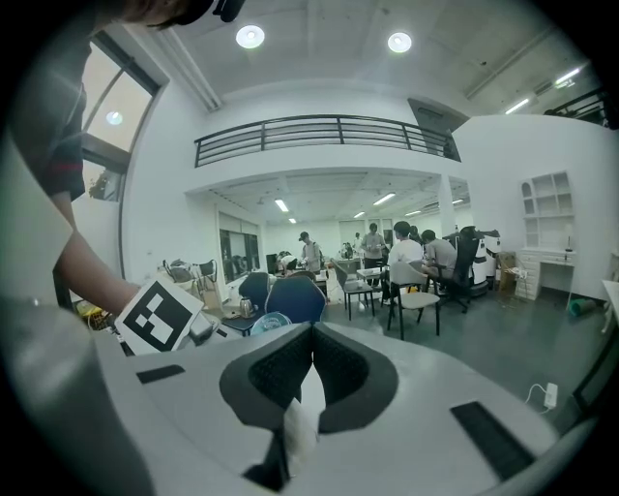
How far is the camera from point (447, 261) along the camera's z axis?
176.7cm

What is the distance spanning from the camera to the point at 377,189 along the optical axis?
14.026ft

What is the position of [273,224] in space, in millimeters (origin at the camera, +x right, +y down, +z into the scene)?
(-1939, -1271, 7093)

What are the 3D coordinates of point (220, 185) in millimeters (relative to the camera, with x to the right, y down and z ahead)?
(-1926, -1344, 2622)

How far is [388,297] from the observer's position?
2.367 meters

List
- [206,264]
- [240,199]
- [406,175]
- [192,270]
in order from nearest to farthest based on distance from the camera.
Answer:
[192,270] < [206,264] < [406,175] < [240,199]

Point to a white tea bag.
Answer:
(301, 423)

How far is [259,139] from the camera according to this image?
2.645m

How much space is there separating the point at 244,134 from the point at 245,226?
3.908 meters

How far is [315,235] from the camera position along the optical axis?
7120 millimetres

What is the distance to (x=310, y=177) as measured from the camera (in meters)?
3.401

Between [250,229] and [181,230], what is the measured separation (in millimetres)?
3914

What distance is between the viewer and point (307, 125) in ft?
8.740

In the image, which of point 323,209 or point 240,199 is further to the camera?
point 323,209

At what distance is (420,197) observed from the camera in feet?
15.938

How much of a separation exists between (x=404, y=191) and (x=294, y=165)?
13.356 ft

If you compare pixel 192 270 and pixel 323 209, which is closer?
pixel 192 270

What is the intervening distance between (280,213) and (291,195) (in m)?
2.117
